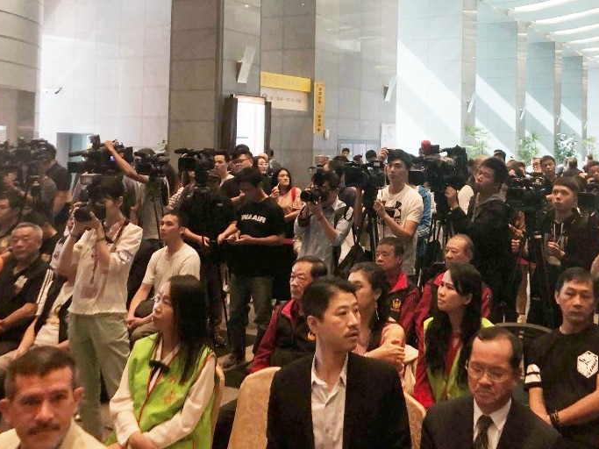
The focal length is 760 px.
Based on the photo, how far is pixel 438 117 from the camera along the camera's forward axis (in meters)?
17.9

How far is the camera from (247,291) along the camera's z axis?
19.2 ft

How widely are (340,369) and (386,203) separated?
316 centimetres

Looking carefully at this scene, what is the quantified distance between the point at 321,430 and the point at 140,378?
37.0 inches

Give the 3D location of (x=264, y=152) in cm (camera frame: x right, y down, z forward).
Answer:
(-48, -99, 1041)

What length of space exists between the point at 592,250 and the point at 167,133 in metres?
6.42

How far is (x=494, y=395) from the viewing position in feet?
7.74

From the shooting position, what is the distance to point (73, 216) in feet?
13.5

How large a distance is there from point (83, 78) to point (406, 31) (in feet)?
28.1

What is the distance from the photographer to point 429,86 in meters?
18.0

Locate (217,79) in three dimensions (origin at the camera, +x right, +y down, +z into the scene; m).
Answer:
(-1.02, -1.82, 9.53)

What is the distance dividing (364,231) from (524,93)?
17.6m

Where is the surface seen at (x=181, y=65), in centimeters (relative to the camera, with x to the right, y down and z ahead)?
(-151, -204, 976)

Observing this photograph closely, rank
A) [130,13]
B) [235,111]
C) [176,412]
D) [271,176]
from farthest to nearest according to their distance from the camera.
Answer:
1. [130,13]
2. [235,111]
3. [271,176]
4. [176,412]

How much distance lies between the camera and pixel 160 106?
38.5 ft

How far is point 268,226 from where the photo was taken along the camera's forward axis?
5.83 m

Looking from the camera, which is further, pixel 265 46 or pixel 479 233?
pixel 265 46

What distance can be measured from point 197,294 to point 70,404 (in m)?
1.12

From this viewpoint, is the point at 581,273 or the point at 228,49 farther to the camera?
the point at 228,49

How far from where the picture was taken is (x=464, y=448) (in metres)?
2.34

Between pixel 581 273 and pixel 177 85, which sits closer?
pixel 581 273

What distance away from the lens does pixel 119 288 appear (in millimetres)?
4323

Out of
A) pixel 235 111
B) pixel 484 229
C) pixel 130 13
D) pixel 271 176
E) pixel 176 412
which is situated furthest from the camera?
pixel 130 13
